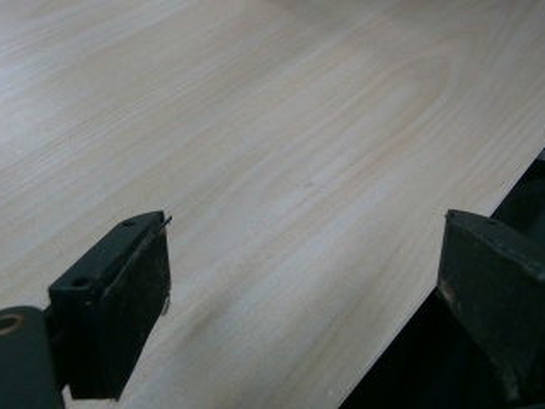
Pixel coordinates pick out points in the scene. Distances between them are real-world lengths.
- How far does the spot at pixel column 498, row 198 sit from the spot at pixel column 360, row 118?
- 0.067 m
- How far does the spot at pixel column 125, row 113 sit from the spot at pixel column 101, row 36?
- 0.061 m
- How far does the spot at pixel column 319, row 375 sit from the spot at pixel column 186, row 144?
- 0.104 m
